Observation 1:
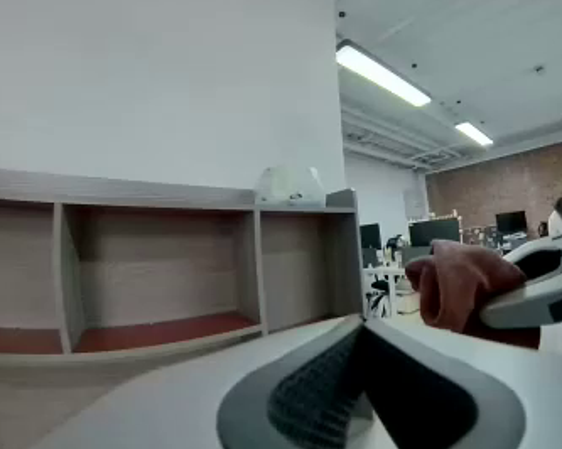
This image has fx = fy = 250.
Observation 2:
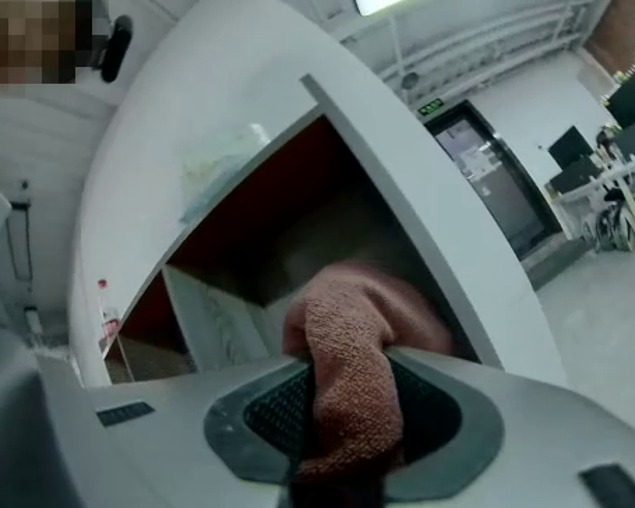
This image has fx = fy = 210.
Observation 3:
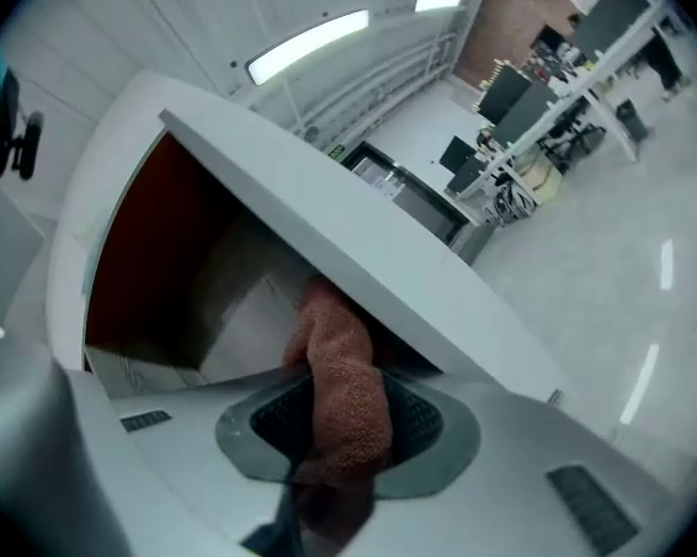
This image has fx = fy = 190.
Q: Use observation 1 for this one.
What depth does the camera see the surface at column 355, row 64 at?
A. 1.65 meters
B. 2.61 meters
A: A.
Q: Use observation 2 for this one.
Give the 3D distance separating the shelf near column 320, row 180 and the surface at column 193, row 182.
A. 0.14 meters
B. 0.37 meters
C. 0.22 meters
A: A.
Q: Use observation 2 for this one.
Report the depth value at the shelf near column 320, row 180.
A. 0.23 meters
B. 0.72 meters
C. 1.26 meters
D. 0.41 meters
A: A.
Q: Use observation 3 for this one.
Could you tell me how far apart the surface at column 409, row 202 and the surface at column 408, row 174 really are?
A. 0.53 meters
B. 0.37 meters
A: A.
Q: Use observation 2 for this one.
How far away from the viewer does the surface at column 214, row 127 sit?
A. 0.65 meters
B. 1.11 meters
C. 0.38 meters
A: C.
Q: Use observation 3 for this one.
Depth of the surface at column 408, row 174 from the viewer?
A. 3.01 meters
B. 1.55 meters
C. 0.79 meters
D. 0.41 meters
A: A.
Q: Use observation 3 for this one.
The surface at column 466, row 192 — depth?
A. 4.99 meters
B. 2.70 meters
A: B.
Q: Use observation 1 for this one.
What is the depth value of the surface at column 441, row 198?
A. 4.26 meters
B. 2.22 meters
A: A.
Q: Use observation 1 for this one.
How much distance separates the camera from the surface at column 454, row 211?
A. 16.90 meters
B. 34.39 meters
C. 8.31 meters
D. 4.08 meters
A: D.
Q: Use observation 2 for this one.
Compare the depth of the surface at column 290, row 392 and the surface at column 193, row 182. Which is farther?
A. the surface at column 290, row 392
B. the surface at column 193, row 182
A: B.
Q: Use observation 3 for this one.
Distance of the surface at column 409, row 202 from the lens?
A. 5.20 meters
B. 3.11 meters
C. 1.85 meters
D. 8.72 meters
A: B.
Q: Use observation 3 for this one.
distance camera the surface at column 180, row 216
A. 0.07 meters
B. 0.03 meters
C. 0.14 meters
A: C.
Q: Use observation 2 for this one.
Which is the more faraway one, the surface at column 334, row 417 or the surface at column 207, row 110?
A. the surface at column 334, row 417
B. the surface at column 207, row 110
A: B.
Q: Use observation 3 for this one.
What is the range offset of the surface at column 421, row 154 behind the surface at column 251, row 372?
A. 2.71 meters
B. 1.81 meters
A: A.
